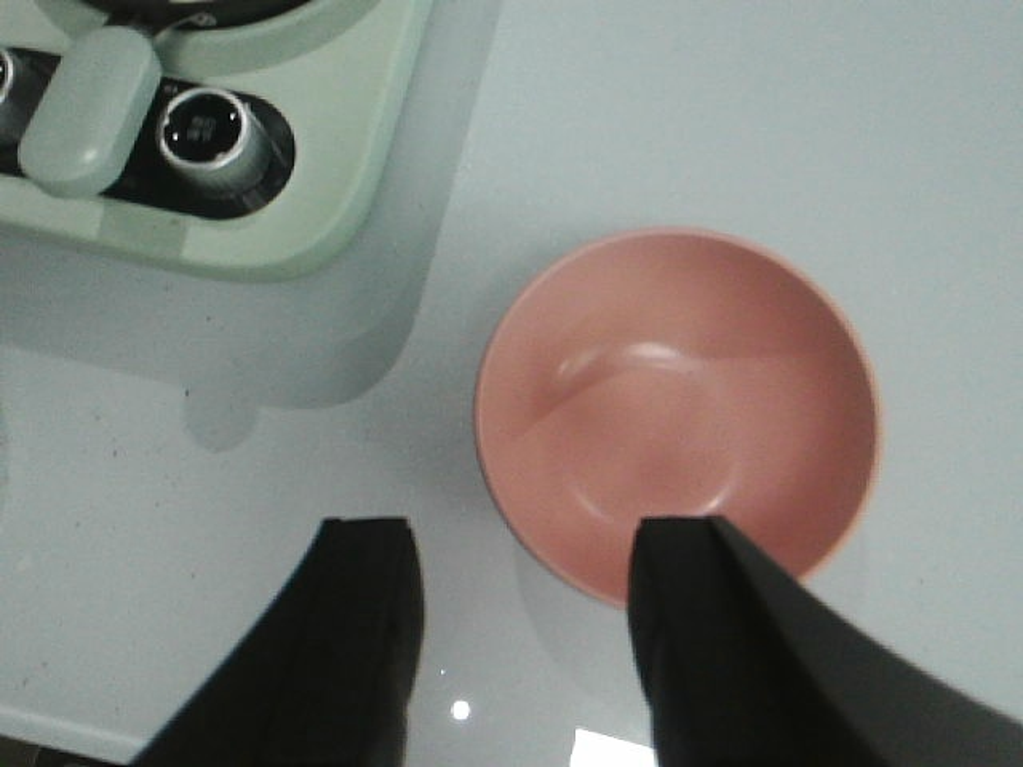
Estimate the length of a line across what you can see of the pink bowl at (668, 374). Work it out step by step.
True size ≈ 13.6 cm
Opposite edges: (477, 443), (869, 378)
Apparent size = √((869 - 477)² + (443 - 378)²) = 397 px
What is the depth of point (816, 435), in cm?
28.3
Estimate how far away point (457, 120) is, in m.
0.35
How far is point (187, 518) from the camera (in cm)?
31.0
